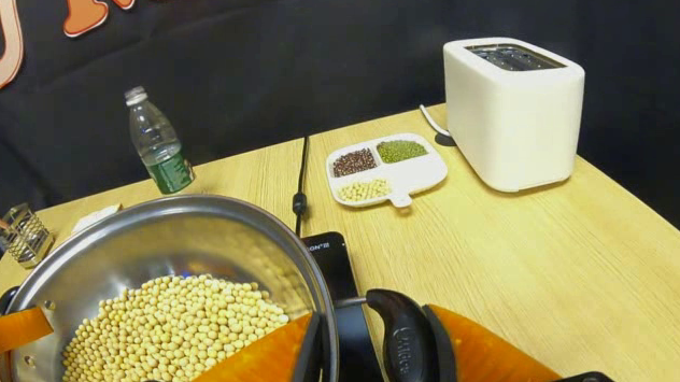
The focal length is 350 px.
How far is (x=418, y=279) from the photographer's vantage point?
1.019 feet

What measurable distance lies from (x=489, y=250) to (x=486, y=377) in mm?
255

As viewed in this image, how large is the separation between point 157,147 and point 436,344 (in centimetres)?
44.0

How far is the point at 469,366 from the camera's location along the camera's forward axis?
0.292 ft

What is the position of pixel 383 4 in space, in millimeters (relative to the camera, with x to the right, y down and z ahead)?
(77, -394, 553)

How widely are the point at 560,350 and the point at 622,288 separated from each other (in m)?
0.092

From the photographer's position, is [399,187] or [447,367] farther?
[399,187]

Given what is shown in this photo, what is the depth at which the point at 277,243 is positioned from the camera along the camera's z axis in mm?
195

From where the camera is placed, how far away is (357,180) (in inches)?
18.00

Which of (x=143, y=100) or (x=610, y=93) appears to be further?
(x=610, y=93)

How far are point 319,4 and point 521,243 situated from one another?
552mm

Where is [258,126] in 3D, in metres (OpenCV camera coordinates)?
(-0.167, -0.146, 0.677)

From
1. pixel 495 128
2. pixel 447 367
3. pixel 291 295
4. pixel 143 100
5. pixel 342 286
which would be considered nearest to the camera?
pixel 447 367

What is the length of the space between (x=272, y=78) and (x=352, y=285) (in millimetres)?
498

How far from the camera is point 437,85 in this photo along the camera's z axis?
0.668m

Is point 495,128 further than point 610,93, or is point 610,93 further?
point 610,93

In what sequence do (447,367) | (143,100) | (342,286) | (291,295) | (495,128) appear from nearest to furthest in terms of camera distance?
(447,367) < (291,295) < (342,286) < (495,128) < (143,100)

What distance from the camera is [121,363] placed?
17.7cm

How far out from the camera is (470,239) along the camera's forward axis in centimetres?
33.3

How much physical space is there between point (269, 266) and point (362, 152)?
1.086ft

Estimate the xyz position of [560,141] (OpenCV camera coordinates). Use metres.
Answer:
(0.232, -0.055, 0.307)

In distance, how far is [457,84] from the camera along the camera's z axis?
388 mm

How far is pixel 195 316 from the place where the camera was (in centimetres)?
21.3
